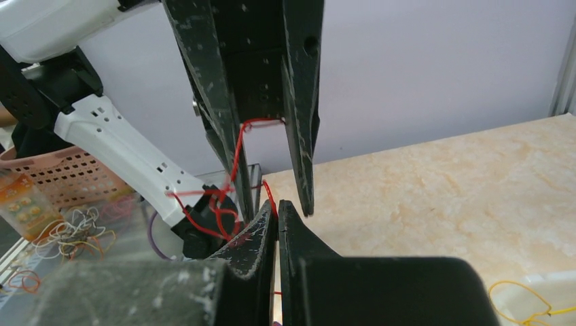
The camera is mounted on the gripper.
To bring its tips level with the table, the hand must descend 11.6 in.
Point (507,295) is 2.2 in above the table.
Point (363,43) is 9.2 in above the table.
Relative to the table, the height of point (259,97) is 13.0 in.
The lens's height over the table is 15.4 in.
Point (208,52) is 14.5 in above the table.
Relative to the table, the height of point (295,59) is 14.0 in.
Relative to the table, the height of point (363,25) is 10.6 in.
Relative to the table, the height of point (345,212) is 0.0 in.
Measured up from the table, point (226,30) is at 14.7 in.
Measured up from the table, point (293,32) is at 14.4 in.
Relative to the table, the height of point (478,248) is 0.0 in.
